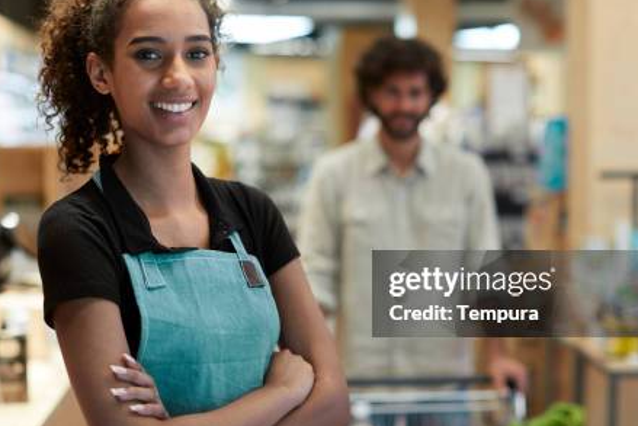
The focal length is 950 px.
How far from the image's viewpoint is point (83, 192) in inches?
54.3

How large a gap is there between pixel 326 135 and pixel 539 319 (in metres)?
12.8

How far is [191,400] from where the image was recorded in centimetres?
136

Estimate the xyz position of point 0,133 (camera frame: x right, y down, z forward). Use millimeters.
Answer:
(-1295, -325, 3838)

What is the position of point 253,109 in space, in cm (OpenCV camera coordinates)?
(-111, -174, 1605)

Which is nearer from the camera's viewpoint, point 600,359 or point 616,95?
point 600,359

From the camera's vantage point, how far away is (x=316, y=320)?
5.03 ft

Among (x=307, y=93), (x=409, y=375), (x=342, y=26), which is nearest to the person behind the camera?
(x=409, y=375)

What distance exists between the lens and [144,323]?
1322 mm

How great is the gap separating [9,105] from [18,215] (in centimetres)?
109

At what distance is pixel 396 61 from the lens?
3.09 meters

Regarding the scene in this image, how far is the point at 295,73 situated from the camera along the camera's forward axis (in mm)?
16530

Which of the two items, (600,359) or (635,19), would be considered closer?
(600,359)

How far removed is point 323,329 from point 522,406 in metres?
1.14

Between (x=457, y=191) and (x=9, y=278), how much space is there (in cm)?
131

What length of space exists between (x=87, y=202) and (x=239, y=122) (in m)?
14.0

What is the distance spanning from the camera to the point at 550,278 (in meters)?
1.65

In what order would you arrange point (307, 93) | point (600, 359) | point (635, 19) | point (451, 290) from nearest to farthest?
1. point (451, 290)
2. point (600, 359)
3. point (635, 19)
4. point (307, 93)

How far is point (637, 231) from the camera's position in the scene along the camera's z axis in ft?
12.4

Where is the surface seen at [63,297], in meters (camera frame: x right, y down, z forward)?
(-0.34, 0.11, 1.26)

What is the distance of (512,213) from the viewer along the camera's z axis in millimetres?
5892

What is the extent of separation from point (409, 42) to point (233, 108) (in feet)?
41.3
